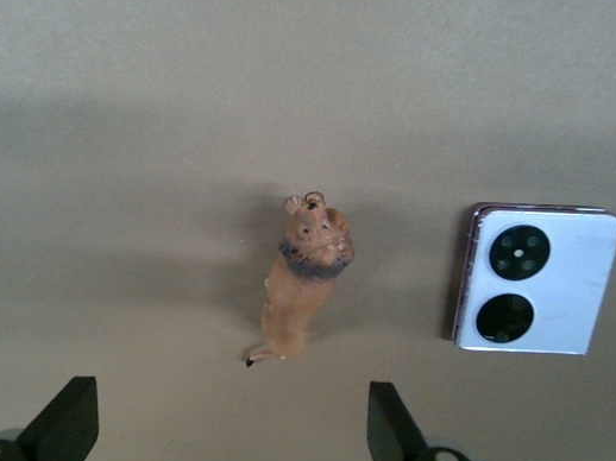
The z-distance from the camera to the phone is 24.4 cm.
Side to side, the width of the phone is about 7.6 cm.
